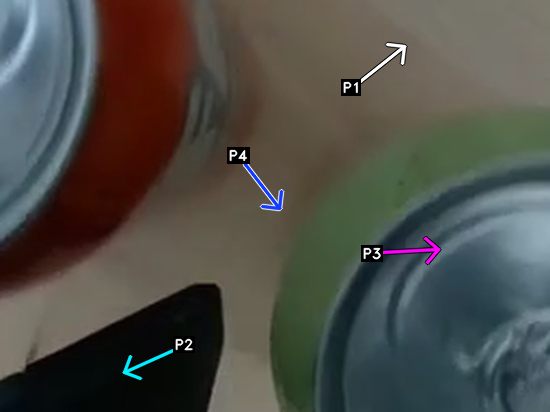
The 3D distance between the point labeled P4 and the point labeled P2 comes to 0.120 metres.
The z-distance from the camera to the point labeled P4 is 0.198 metres.
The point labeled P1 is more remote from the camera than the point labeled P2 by 0.110 metres.
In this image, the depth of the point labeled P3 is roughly 0.075 metres.
